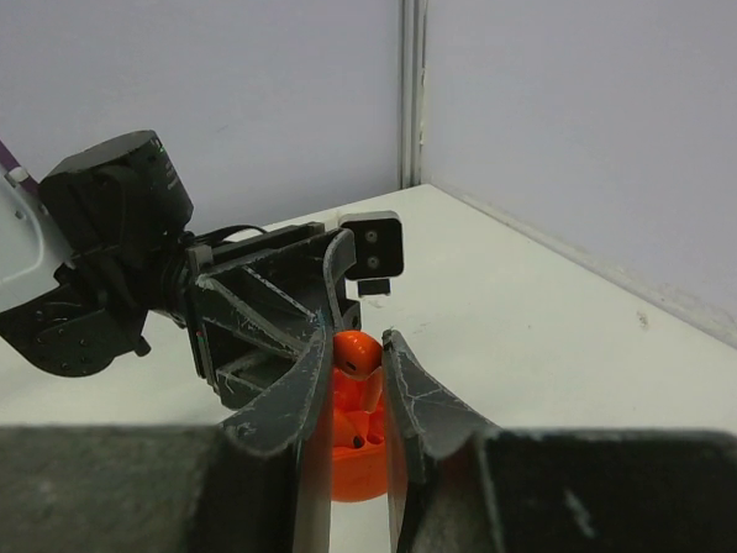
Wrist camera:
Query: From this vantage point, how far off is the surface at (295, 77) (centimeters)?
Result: 71.4 cm
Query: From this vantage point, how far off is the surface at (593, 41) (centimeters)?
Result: 52.2 cm
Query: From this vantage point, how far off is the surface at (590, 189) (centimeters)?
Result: 58.2 cm
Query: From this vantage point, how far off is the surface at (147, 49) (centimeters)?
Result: 60.6 cm
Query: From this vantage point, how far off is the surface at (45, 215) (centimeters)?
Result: 26.8 cm
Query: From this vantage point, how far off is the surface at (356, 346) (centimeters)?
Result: 13.9 cm
